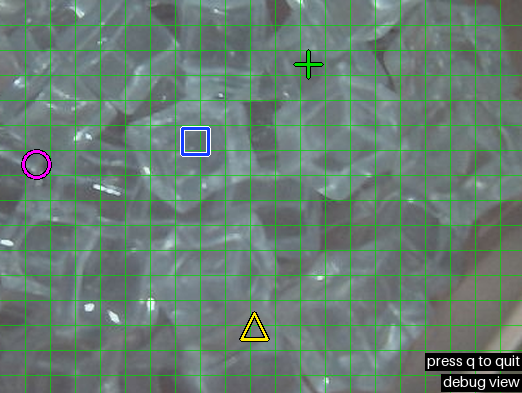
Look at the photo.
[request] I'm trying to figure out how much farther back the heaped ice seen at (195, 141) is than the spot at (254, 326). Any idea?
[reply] 2.1 centimetres farther.
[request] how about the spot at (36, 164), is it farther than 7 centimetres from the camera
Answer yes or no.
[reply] yes
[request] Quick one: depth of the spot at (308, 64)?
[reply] I'd estimate 15.1 centimetres.
